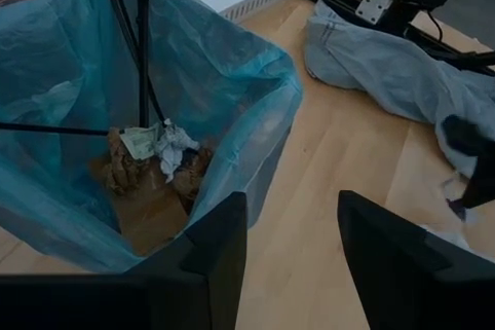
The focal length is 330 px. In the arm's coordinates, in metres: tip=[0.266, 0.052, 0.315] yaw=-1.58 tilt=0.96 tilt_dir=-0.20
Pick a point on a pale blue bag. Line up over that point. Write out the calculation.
Pale blue bag: pixel (36, 68)
Spot straight below the gripper: (201, 320)
Offset right in the image ≈ -0.157 m
Offset up in the image ≈ 0.139 m
Image right, in the arm's axes = (cos(yaw), sin(yaw)) = (cos(-1.58), sin(-1.58)) = (-0.009, -1.000)
Image up, in the arm's axes = (-sin(yaw), cos(yaw)) = (1.000, -0.009)
Move = offset right × image right + offset up × image up = -0.157 × (-0.009, -1.000) + 0.139 × (1.000, -0.009) = (0.140, 0.156) m
Goal = tip + move = (0.266, 0.052) + (0.140, 0.156) = (0.406, 0.208) m
Length of the move = √(0.140² + 0.156²) = 0.210 m
Already lined up (within 0.02 m)? 0.210 ≥ 0.02, so no
